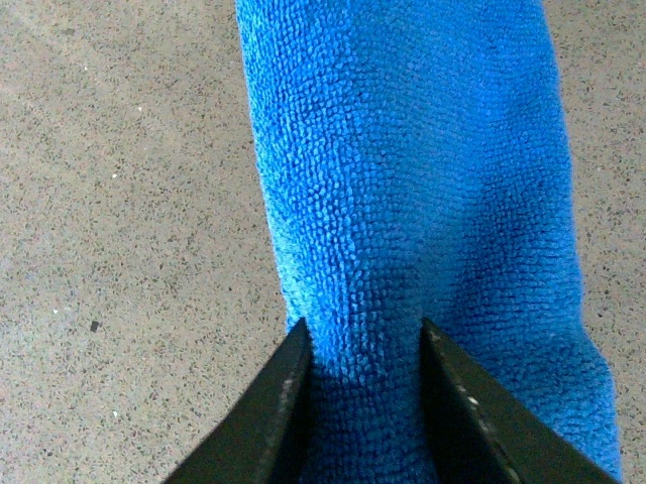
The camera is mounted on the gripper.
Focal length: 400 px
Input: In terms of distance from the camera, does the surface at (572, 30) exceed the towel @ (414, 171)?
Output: Yes
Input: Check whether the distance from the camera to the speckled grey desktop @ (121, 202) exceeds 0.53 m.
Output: No
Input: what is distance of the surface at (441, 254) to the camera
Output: 10.6 cm
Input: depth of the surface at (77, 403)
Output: 27.5 cm
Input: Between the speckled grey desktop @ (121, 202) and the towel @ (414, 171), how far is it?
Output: 26.8 cm
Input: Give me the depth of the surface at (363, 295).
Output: 8.1 cm
